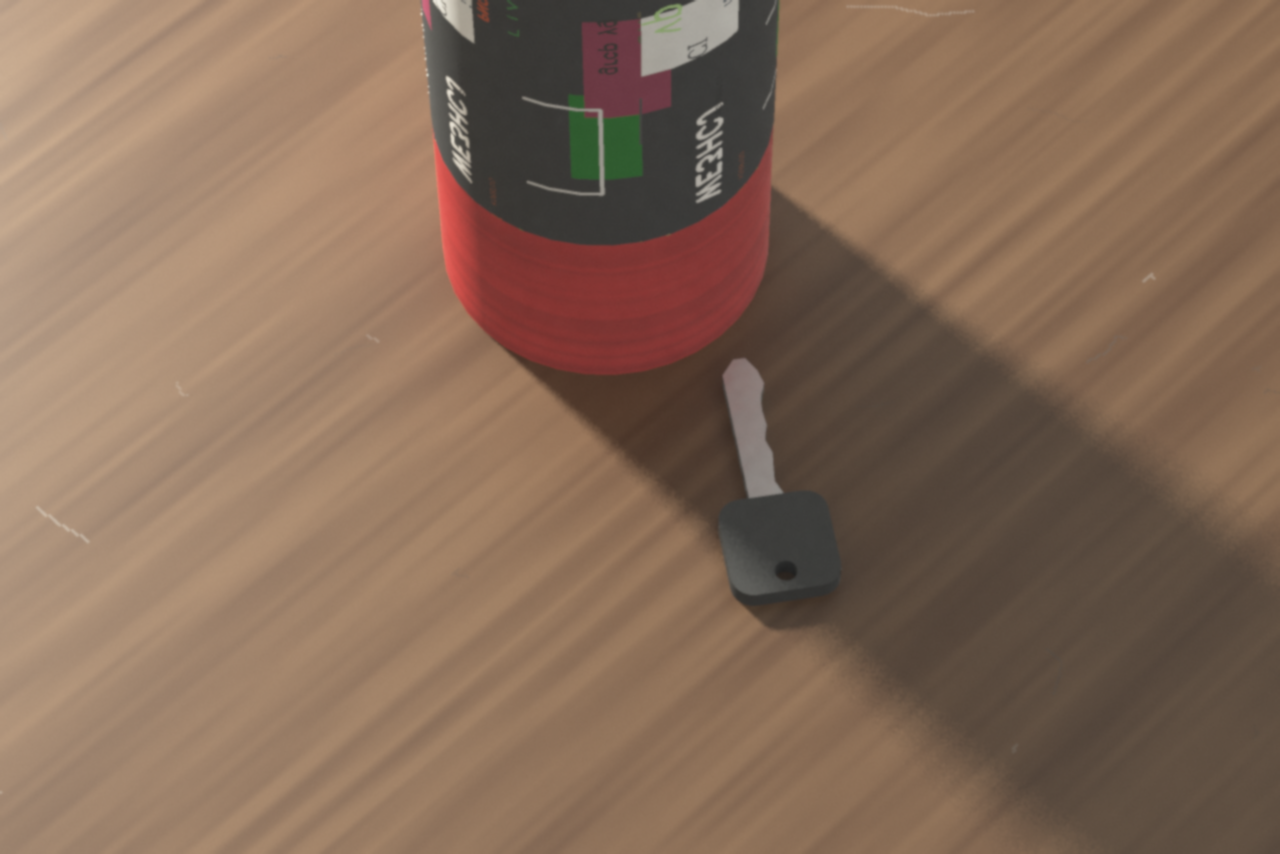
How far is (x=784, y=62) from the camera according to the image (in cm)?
67.4

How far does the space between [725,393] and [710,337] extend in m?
0.012

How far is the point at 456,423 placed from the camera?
63.1cm

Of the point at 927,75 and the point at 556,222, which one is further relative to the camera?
the point at 927,75

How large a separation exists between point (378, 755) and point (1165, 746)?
5.21 inches

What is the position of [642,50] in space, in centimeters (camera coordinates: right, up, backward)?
(0.0, 5.9, -55.9)

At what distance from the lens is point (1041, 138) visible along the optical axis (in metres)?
0.664

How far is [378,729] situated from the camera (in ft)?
1.961

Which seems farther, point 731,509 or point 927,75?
point 927,75

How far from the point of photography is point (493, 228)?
0.609 metres

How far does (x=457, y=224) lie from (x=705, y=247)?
4.5 centimetres

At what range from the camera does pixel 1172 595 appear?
2.004 ft

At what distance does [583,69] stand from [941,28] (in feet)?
0.446

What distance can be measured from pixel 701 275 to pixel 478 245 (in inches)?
1.55

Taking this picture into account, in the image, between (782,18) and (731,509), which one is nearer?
(731,509)

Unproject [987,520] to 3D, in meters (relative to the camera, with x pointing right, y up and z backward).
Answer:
(0.061, -0.016, -0.619)

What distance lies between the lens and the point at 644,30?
0.555m

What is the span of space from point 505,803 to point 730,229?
107mm

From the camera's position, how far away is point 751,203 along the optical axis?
0.617m

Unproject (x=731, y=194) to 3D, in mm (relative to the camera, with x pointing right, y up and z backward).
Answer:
(16, 40, -606)

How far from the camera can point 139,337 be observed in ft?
2.103
